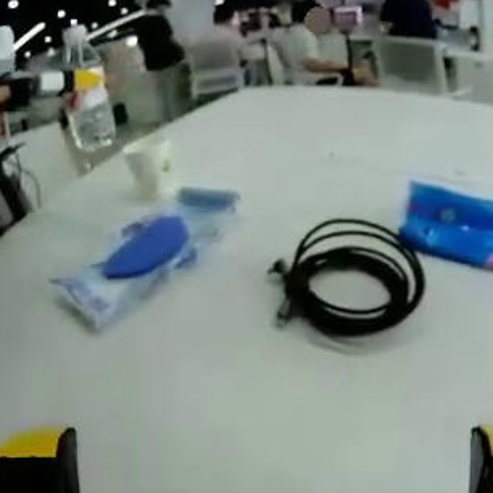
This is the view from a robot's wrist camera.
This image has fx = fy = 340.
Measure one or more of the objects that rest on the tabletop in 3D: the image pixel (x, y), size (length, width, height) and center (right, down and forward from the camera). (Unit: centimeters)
- coiled black cable: [398, 268]; [15.7, 12.1, 1.7]; [9.5, 1.4, 28.2] cm

